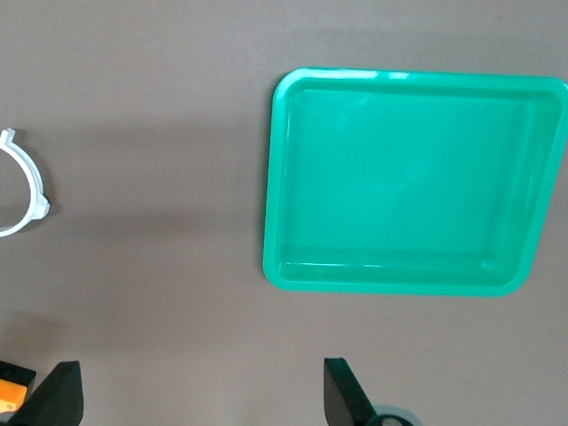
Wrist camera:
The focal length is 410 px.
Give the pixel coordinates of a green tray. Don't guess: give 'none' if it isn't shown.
(x=418, y=183)
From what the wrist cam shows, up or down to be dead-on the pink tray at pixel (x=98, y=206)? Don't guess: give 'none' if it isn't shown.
none
